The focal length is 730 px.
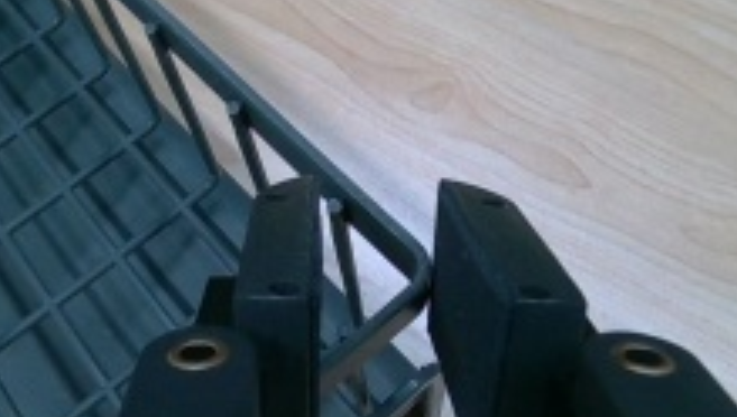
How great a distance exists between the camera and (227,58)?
0.264 meters

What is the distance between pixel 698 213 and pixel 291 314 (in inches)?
7.09

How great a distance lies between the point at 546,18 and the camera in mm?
262

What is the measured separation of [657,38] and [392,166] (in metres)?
0.101

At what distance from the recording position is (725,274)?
0.688 ft

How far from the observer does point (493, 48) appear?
0.842ft

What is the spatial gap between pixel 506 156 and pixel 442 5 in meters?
0.069

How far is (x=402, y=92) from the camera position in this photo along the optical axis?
9.83 inches

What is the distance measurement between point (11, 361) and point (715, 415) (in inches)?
7.48

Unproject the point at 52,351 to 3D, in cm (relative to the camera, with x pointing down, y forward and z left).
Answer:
(4.0, 19.9, 8.9)

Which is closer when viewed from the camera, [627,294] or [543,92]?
[627,294]

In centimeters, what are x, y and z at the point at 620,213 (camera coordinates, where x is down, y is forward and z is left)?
(0.2, 22.1, -7.4)

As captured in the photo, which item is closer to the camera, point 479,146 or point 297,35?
point 479,146

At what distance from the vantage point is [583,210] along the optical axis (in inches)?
8.78

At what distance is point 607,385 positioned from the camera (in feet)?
0.220

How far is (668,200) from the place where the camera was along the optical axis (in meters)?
0.223

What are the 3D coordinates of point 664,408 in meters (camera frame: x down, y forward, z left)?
(0.017, 0.064, -0.025)

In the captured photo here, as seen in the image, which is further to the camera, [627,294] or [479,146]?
[479,146]

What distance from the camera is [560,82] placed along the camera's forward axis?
247 millimetres

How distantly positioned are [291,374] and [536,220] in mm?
160

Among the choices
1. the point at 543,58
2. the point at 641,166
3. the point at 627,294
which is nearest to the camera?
the point at 627,294

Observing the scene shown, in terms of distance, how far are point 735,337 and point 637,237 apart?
0.037 metres

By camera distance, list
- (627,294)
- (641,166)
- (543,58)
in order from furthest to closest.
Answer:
(543,58) > (641,166) > (627,294)
